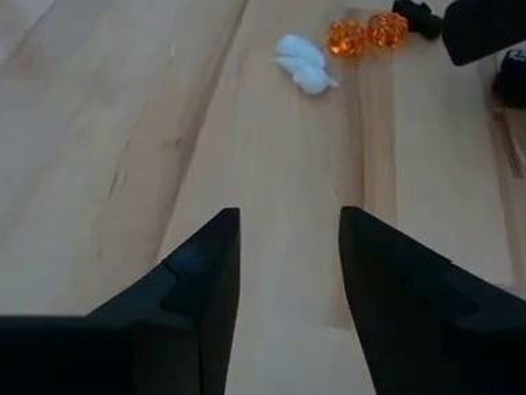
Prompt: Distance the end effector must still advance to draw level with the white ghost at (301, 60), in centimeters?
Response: About 14.1 centimeters

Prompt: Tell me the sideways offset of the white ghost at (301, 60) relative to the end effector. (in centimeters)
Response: Right 1.8 centimeters

